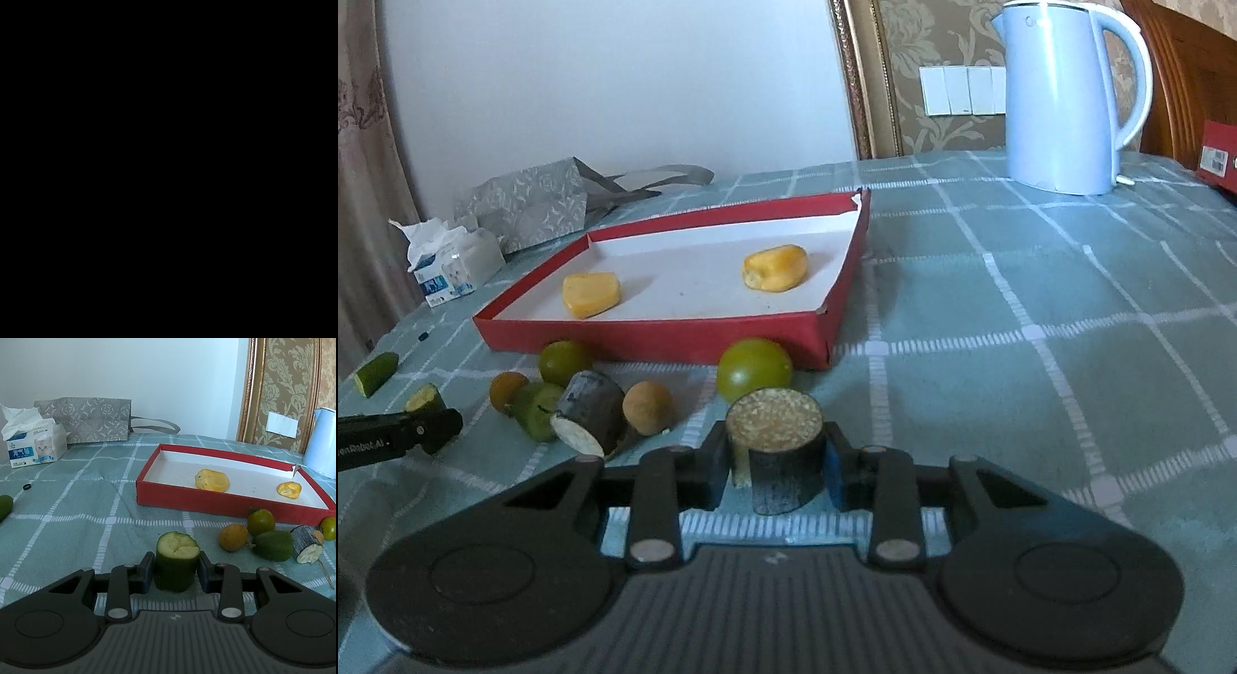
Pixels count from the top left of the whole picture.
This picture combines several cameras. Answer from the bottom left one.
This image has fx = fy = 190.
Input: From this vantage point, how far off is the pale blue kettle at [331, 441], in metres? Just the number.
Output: 0.457
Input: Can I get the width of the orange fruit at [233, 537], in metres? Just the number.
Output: 0.032
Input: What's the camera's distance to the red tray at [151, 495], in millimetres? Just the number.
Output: 239
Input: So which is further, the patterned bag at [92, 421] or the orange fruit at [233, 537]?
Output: patterned bag
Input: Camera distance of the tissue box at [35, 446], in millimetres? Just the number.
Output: 321
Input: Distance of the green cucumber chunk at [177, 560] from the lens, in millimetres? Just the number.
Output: 129
